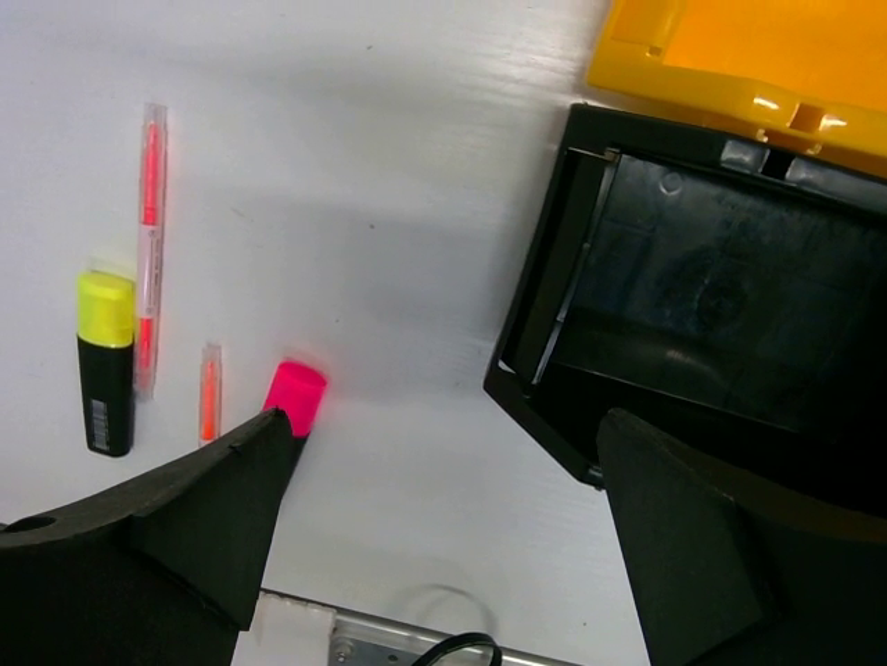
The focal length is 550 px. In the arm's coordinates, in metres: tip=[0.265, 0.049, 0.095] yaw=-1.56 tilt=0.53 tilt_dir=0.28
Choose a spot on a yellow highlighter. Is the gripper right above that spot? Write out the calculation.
Yellow highlighter: at (106, 297)
Going straight down, the gripper lands at: (482, 304)
Error right in the image ≈ -0.183 m
Error up in the image ≈ 0.002 m
Image right, in the arm's axes = (cos(yaw), sin(yaw)) = (cos(-1.56), sin(-1.56)) = (0.011, -1.000)
Image up, in the arm's axes = (-sin(yaw), cos(yaw)) = (1.000, 0.011)
Move = error right · image right + error up · image up = -0.183 · (0.011, -1.000) + 0.002 · (1.000, 0.011) = (0.000, 0.183) m
Goal = tip + move = (0.265, 0.049) + (0.000, 0.183) = (0.265, 0.232) m
Length of the move = √(0.000² + 0.183²) = 0.183 m
Lined up (within 0.02 m)? 0.183 ≥ 0.02, so no
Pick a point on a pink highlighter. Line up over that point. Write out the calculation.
Pink highlighter: at (297, 389)
Going straight down, the gripper lands at: (482, 304)
Error right in the image ≈ -0.089 m
Error up in the image ≈ -0.042 m
Image right, in the arm's axes = (cos(yaw), sin(yaw)) = (cos(-1.56), sin(-1.56)) = (0.011, -1.000)
Image up, in the arm's axes = (-sin(yaw), cos(yaw)) = (1.000, 0.011)
Move = error right · image right + error up · image up = -0.089 · (0.011, -1.000) + (-0.042) · (1.000, 0.011) = (-0.043, 0.089) m
Goal = tip + move = (0.265, 0.049) + (-0.043, 0.089) = (0.222, 0.138) m
Length of the move = √((-0.043)² + 0.089²) = 0.099 m
Lined up before moving (within 0.02 m)? 0.099 ≥ 0.02, so no
